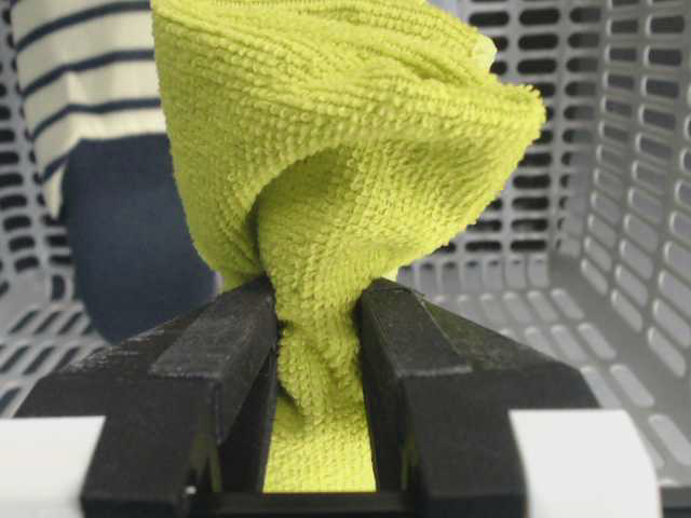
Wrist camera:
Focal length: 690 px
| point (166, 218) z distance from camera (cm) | 32.9 |
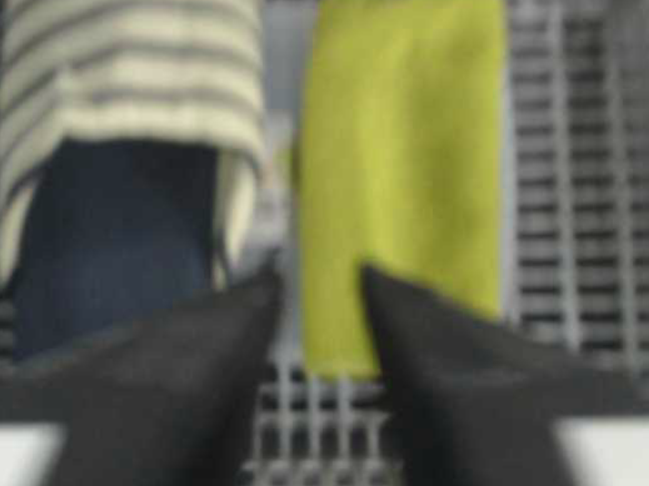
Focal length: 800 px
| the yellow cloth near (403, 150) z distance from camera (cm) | 30.4 |
